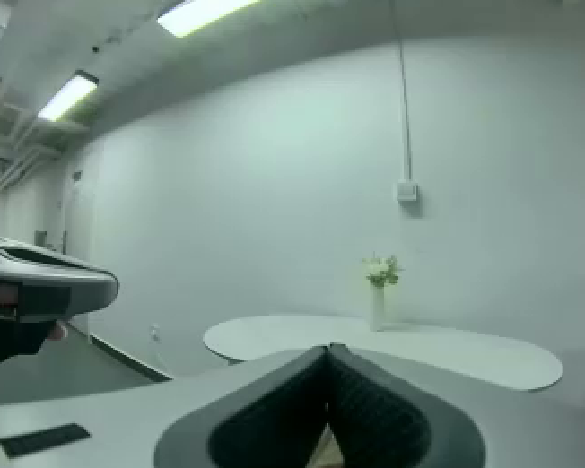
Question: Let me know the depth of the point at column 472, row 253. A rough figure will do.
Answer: 1.0 m

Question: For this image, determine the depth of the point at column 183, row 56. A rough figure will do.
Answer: 1.9 m

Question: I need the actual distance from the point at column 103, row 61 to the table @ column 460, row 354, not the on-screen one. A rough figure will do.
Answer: 3.0 m

